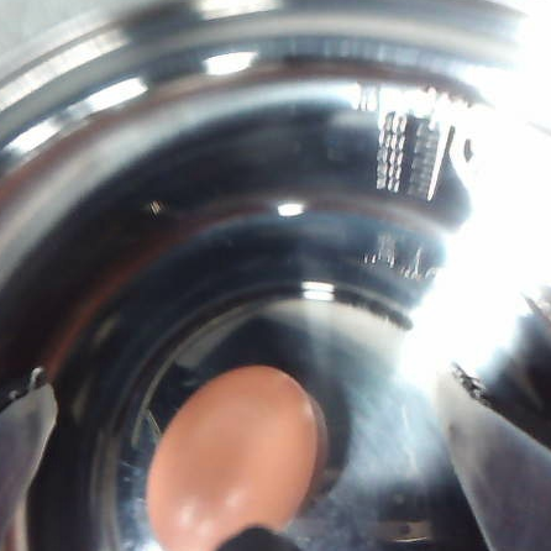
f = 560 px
Operator: How much jaw opening does the egg require?
A) 11.5 centimetres
B) 5.6 centimetres
C) 49.0 centimetres
D) 23.7 centimetres
Robot: B) 5.6 centimetres
Operator: What distance is the egg from the camera at?
A) 29.0 centimetres
B) 14.1 centimetres
Robot: B) 14.1 centimetres
